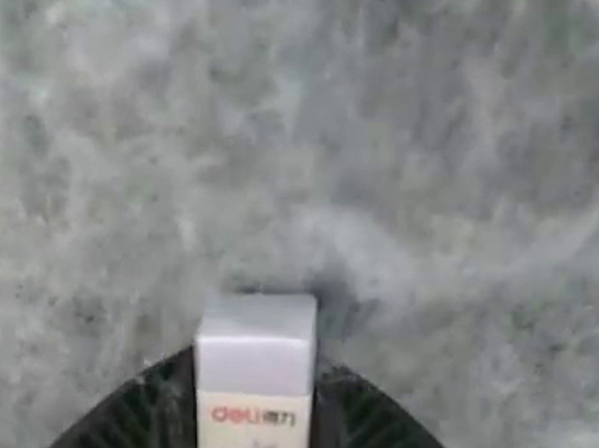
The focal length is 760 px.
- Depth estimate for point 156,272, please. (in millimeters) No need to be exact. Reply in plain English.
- From where the picture was taken, point 156,272 is about 111 millimetres away.
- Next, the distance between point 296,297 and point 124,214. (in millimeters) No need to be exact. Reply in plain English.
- Going straight from point 296,297 to point 124,214 covers 27 millimetres.
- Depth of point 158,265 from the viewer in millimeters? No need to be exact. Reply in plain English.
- The range from the camera to point 158,265 is 111 millimetres.
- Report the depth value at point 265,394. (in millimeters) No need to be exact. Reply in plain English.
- The range from the camera to point 265,394 is 104 millimetres.
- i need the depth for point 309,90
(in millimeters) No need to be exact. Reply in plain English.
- Point 309,90 has a depth from the camera of 101 millimetres.
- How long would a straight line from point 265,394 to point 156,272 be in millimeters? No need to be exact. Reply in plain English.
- A straight line from point 265,394 to point 156,272 would be 24 millimetres long.
